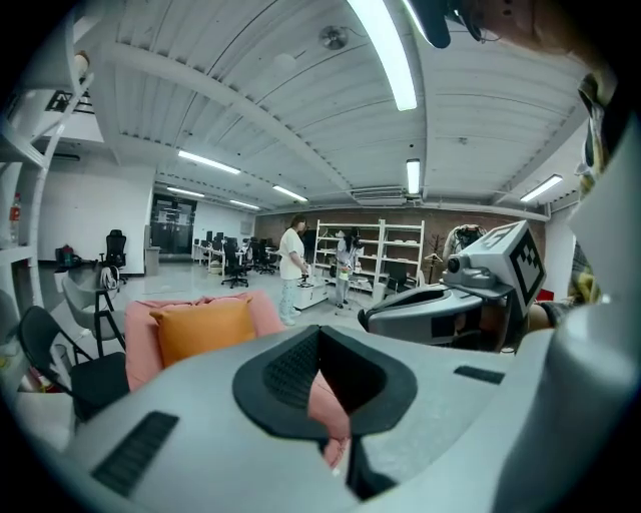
For this image, determine the depth of the person near 292,255. Roughly is fine.
6 ft, roughly.
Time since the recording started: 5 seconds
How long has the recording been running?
The recording has been running for 5 seconds.
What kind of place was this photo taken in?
It was taken indoors, in a large open office or workshop.
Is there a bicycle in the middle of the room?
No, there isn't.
Relative to the camera, is the surface at 438,273 nearer than the surface at 196,259? Yes or no?
yes
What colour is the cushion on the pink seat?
Orange.
